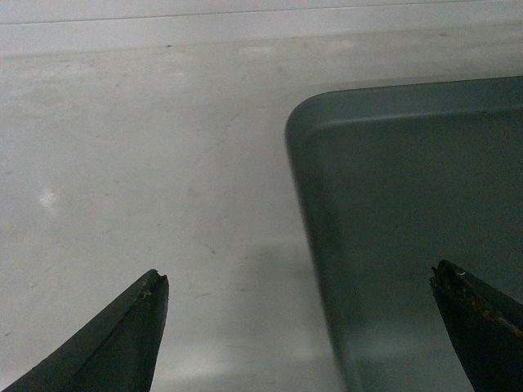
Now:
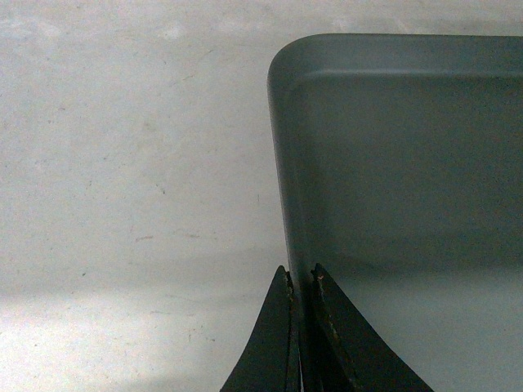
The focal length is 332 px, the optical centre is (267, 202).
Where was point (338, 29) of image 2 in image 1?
[348, 87]
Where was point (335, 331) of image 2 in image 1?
on the gripper
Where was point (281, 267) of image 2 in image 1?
on the gripper
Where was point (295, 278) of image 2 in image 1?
on the gripper
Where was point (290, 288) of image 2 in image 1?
on the gripper
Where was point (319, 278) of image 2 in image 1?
on the gripper
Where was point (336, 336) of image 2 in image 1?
on the gripper
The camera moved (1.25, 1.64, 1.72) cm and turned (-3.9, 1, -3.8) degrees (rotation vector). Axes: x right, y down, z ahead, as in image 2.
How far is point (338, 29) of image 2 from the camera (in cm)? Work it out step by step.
Match in image 1: (348, 87)
Lens distortion: small
Corrected for the turn = (348, 87) rotated by (3.9, -1, 3.8) degrees = (352, 67)
Parallax in y = 67 - 29 = 38 px
Pixels from centre = 67 - 202 = -135 px
Depth = (focal length × move down - pixels from centre × move ahead) / parallax = (332 × 1.64 - (-135) × 1.72) / 38 = (544.48 - (-232.2)) / 38 = 776.68 / 38 = 20.4 cm
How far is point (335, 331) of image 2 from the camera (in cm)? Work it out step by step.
Match in image 1: it moves with the camera, so can't triangulate
Estimated depth ≈ 7.2 cm
